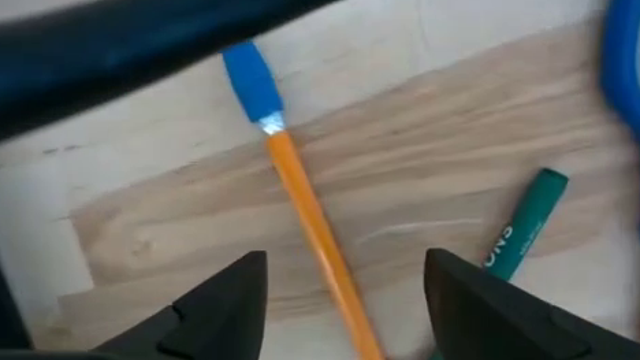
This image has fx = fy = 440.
Prompt: Sliding the orange pencil located at (245, 65) toward the green pen located at (518, 233)? Push it right or left, as the camera sees it?
Response: right

Prompt: In which direction, rightward or leftward from the camera, would a sideways sweep of the orange pencil located at (245, 65) bring it into contact with the green pen located at (518, 233)?
Response: rightward

